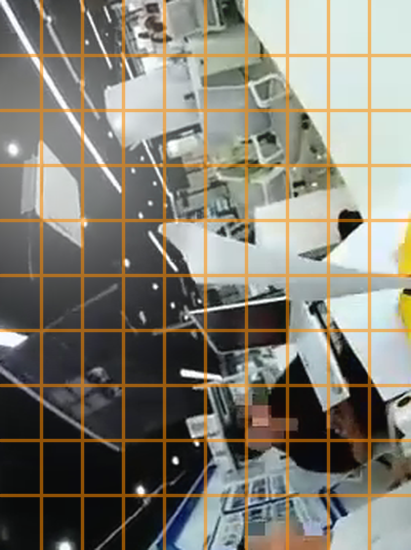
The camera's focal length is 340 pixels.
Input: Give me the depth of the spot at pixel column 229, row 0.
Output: 2.79 m.
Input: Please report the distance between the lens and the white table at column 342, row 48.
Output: 0.43 m.
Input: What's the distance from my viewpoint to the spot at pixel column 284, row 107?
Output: 1.90 m.
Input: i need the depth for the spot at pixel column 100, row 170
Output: 5.16 m.
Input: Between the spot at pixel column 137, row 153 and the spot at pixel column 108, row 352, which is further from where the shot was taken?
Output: The spot at pixel column 137, row 153.
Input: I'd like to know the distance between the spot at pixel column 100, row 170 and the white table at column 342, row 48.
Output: 5.29 m.
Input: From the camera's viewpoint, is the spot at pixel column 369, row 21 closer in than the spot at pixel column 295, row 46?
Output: Yes.
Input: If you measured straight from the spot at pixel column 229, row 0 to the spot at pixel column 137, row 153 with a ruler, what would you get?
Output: 3.38 m.
